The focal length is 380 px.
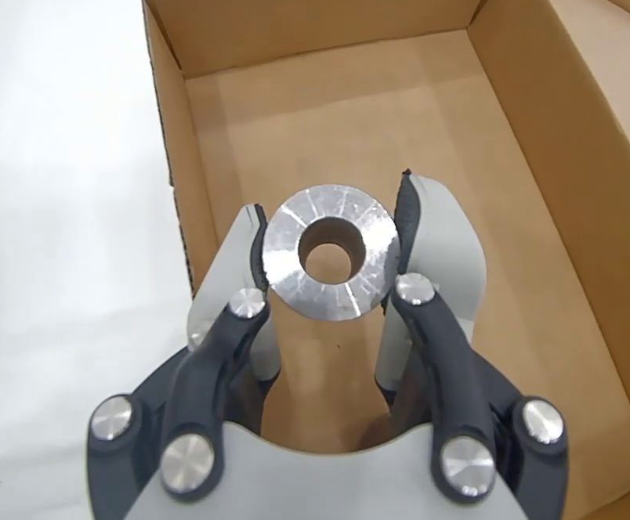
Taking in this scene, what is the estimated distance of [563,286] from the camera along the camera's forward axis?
0.696 ft

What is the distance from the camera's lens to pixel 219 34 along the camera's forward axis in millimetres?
200

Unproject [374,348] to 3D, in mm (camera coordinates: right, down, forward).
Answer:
(30, 46, 205)

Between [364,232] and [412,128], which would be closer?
[364,232]

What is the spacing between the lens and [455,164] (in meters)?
0.22

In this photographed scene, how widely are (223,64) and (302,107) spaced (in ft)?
0.18

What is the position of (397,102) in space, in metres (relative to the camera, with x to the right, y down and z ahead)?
(0.052, -0.103, 0.229)

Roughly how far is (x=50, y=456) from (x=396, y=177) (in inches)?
9.06

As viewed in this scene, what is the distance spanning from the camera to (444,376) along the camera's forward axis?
0.07m

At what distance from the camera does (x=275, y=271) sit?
0.360ft

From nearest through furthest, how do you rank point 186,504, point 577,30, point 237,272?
1. point 186,504
2. point 237,272
3. point 577,30

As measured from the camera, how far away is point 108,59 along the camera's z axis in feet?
0.77

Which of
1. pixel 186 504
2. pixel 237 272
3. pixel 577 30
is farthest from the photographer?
pixel 577 30

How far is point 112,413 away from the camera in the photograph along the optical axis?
7.7cm

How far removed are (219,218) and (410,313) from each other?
15.3 cm

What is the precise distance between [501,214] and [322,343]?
0.13 metres

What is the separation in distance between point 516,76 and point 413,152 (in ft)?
0.27

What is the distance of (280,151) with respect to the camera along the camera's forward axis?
0.727ft

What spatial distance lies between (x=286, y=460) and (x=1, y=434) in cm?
20.9

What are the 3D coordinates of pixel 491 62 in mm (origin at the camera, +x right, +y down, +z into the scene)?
(118, -134, 227)

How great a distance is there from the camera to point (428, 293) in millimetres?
87

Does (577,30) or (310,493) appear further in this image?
(577,30)
